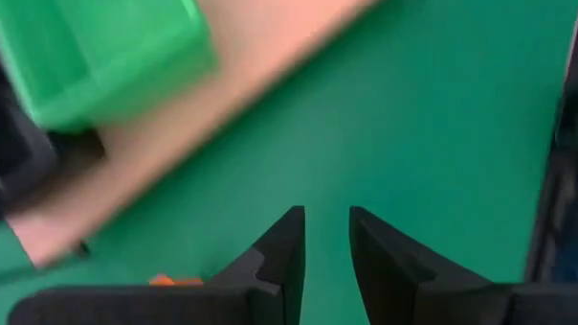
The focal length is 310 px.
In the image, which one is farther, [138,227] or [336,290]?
[138,227]

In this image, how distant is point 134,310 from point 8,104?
30.4 cm

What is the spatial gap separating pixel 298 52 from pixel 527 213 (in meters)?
0.22

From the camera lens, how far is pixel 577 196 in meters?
0.22

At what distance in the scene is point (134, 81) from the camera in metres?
0.20

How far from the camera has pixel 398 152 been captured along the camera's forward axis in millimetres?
257

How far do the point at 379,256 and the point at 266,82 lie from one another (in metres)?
0.20

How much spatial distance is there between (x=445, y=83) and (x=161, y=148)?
24.0cm

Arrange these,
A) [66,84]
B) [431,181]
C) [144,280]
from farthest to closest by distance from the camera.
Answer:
[144,280]
[431,181]
[66,84]

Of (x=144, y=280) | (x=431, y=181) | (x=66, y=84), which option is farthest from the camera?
(x=144, y=280)

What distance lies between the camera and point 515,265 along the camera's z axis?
9.23 inches

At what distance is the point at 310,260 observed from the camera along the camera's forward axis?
0.26 m

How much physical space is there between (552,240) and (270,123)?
0.24m

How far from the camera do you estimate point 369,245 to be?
7.8cm

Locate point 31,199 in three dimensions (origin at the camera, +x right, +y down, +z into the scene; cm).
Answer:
(-20.3, 2.9, 24.7)

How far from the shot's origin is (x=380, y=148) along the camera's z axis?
260 mm

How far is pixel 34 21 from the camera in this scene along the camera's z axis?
0.23 metres

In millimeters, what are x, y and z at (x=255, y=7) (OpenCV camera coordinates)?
(-27, -127, 255)

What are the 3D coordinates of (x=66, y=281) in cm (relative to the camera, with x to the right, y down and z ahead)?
(-21.3, 11.4, 29.8)

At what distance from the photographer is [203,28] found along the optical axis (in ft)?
0.61

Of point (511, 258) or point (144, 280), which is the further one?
point (144, 280)

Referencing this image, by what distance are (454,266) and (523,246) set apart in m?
0.23
